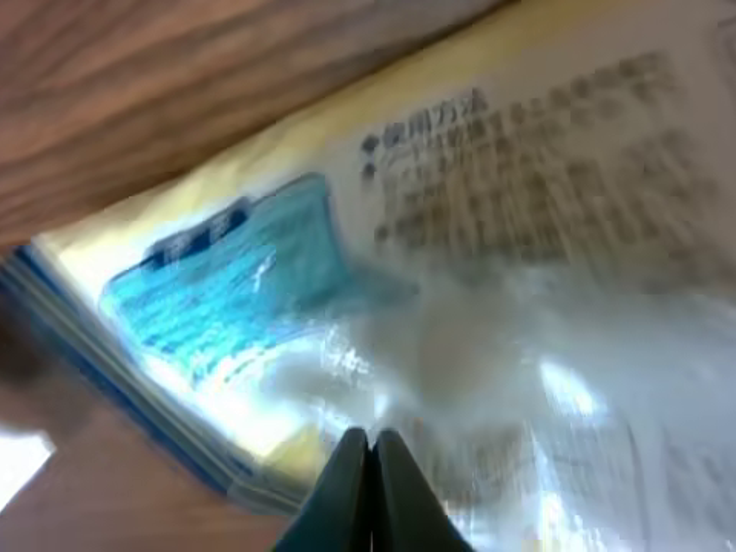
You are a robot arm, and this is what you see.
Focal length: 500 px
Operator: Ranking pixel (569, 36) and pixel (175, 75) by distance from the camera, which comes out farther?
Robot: pixel (175, 75)
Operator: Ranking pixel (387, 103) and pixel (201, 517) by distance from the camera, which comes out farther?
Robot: pixel (201, 517)
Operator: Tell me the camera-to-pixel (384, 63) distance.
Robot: ~9.1 centimeters
